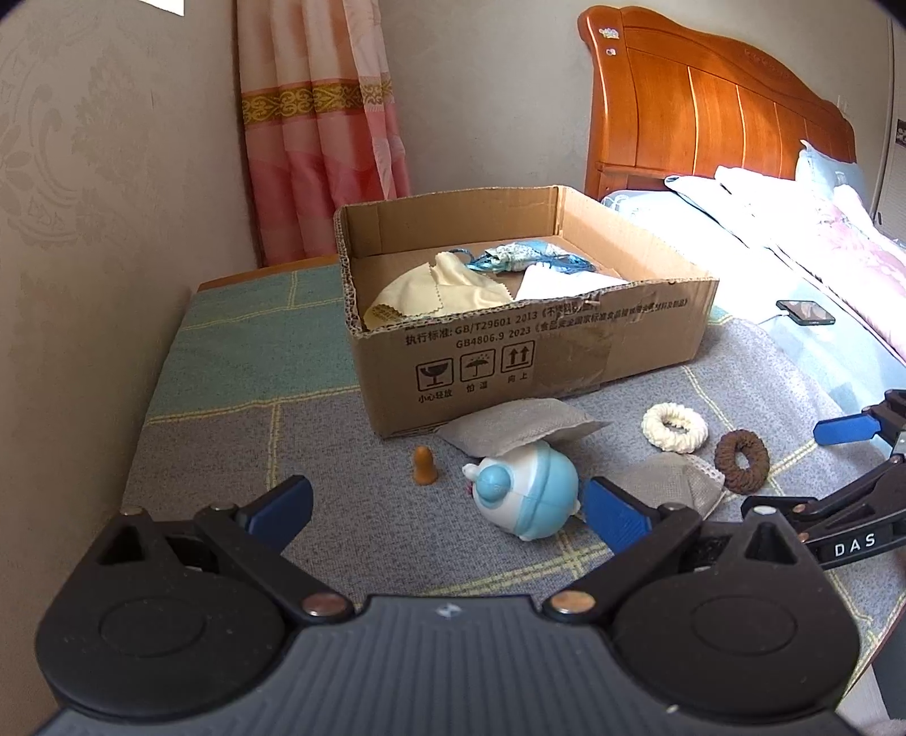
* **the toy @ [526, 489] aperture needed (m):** 0.05
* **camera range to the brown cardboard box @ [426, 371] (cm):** 22
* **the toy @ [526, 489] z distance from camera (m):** 0.18
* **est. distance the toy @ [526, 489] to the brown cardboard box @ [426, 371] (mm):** 84
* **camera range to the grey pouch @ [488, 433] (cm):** 21
